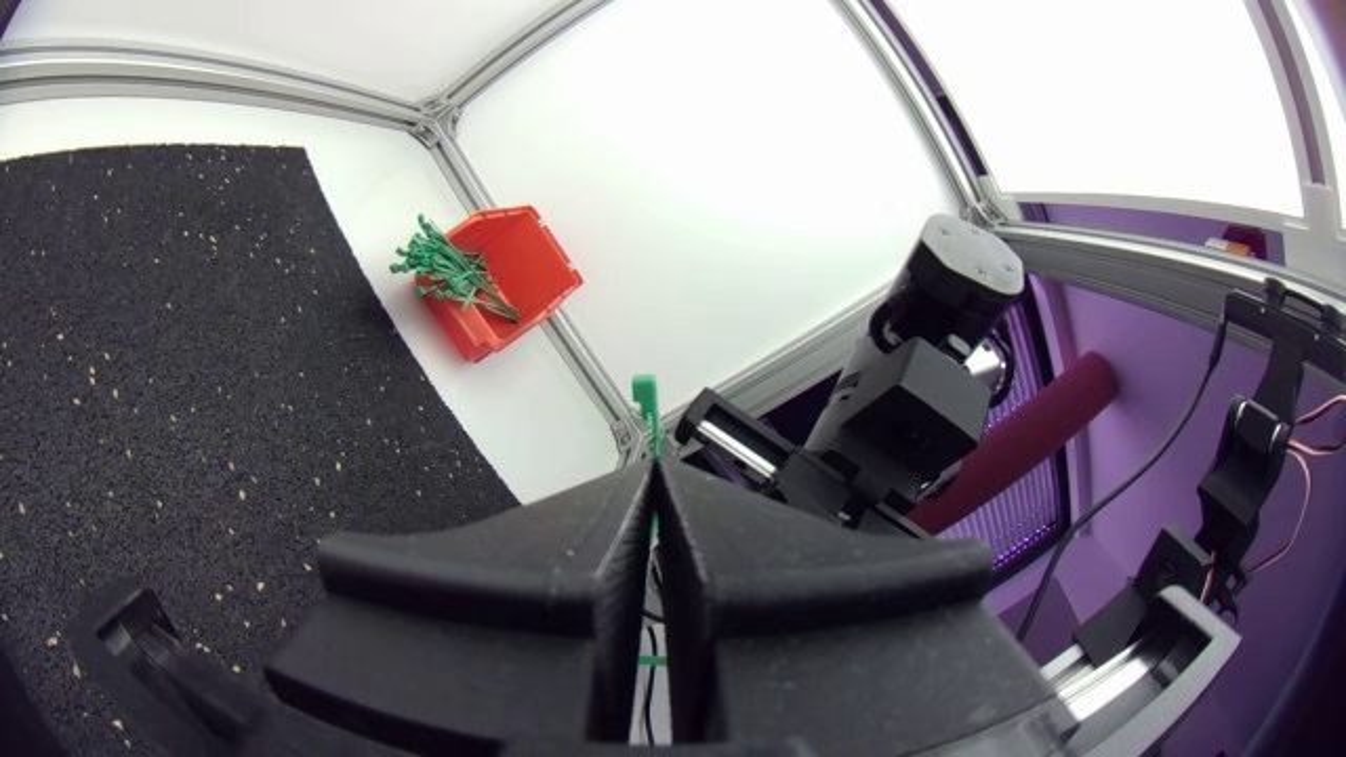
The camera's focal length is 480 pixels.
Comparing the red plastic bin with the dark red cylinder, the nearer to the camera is the red plastic bin.
